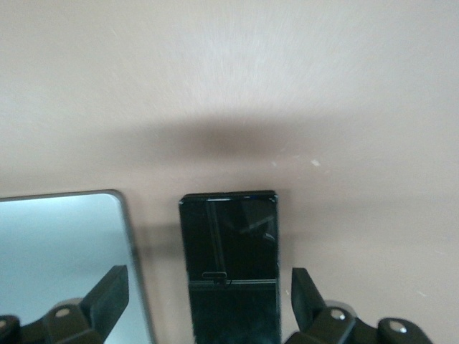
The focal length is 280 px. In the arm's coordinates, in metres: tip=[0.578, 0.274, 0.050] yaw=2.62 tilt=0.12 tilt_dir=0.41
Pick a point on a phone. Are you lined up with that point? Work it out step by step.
Phone: pixel (230, 236)
Spot straight below the gripper: (219, 245)
Offset right in the image ≈ 0.009 m
Offset up in the image ≈ 0.007 m
Image right, in the arm's axes = (cos(yaw), sin(yaw)) = (cos(2.62), sin(2.62)) = (-0.867, 0.498)
Image up, in the arm's axes = (-sin(yaw), cos(yaw)) = (-0.498, -0.867)
Move = offset right · image right + offset up · image up = 0.009 · (-0.867, 0.498) + 0.007 · (-0.498, -0.867) = (-0.011, -0.002) m
Target = tip + move = (0.578, 0.274) + (-0.011, -0.002) = (0.567, 0.272) m
Distance to move = √((-0.011)² + (-0.002)²) = 0.011 m
Lined up (within 0.02 m)? 0.011 < 0.02, so yes
